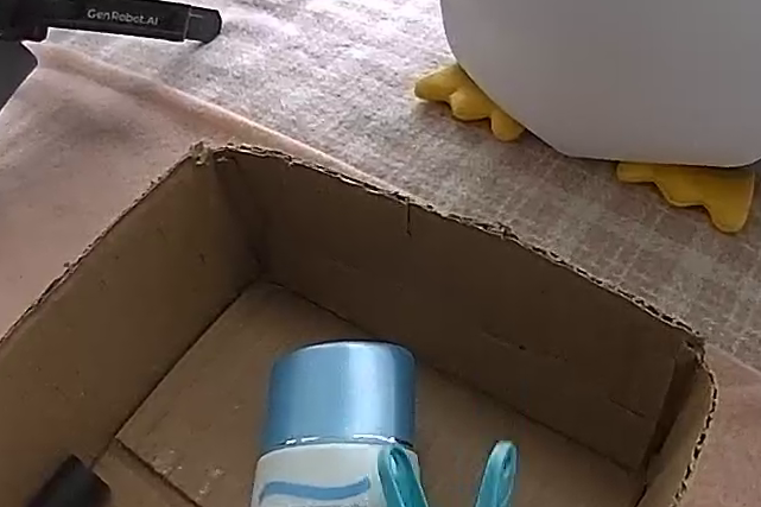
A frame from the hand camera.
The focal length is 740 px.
**Question:** which way must the cardboard box seen at (144, 356) travel sideways to end up centred in the photo?
**Answer:** Right

**Question:** Against the blue cap seen at (329, 388), is the cardboard box seen at (144, 356) positioned right or left in this shot?
**Answer:** Left

